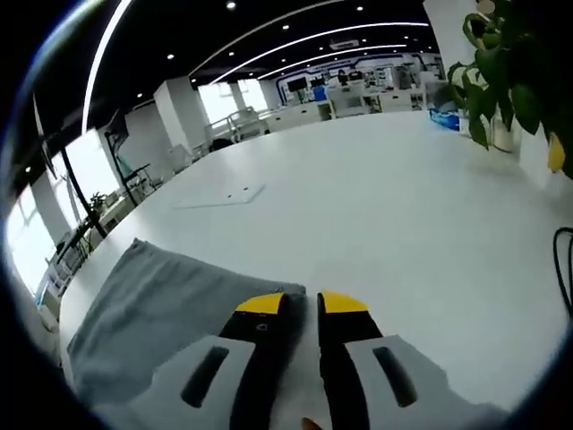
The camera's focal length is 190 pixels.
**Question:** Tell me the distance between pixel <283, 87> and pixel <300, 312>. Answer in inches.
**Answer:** 280.3 in

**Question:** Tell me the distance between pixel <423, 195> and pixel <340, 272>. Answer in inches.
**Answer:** 5.2 in

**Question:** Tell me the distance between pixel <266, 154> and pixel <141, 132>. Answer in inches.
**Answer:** 197.3 in

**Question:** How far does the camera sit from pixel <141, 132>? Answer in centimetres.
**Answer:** 326.0 cm

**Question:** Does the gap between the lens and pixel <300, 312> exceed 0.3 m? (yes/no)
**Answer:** no

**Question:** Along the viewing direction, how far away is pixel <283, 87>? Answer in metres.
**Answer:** 5.719 m

